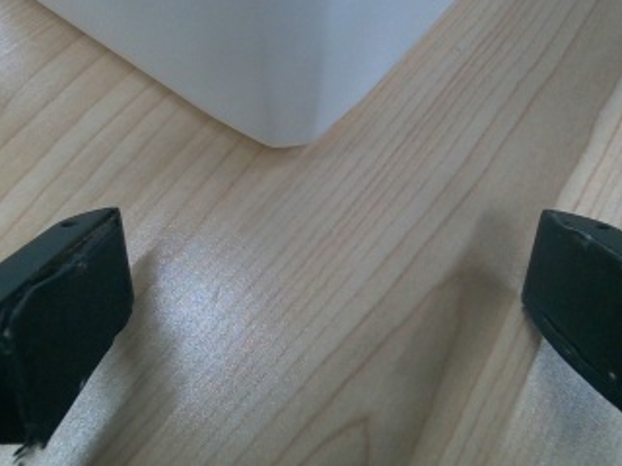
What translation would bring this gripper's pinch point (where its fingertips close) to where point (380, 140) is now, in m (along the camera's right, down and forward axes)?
(0.012, -0.028, 0.005)

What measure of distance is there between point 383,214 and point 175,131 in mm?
61

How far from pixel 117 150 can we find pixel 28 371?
2.73 inches

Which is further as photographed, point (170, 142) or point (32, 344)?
point (170, 142)

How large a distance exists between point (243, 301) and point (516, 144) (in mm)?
86

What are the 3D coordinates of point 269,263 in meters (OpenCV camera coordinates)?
(-0.010, 0.007, 0.102)

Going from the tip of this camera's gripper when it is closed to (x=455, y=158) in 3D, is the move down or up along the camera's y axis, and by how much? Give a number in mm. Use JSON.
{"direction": "up", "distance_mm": 22}

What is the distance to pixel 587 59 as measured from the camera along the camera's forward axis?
0.13 meters

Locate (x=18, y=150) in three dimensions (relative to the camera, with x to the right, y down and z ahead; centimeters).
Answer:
(-7.9, -2.2, 11.2)

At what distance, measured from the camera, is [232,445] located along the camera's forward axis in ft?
0.28

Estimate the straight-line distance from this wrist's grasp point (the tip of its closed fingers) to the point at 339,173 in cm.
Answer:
1.8

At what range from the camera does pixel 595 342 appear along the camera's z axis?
67mm

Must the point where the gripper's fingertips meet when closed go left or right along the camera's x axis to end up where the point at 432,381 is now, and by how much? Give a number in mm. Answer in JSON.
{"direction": "right", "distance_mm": 19}

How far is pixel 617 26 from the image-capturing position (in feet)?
0.46

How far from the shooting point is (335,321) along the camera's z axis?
97mm

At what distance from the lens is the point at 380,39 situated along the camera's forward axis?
10.2cm

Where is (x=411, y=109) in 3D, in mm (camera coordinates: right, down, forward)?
(29, -35, 122)

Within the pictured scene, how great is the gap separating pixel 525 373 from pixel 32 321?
0.10 meters

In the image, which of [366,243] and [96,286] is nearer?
[96,286]

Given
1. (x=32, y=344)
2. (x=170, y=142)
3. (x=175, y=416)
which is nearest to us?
(x=32, y=344)

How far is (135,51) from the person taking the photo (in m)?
0.11

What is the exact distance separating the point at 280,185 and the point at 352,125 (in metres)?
0.03

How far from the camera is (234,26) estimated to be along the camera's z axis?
0.233 feet

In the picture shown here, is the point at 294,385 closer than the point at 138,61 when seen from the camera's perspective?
Yes

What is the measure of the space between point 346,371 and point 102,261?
5.5 cm

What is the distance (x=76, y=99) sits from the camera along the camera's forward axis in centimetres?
11.9

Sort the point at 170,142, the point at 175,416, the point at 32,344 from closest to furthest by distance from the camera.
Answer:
the point at 32,344
the point at 175,416
the point at 170,142
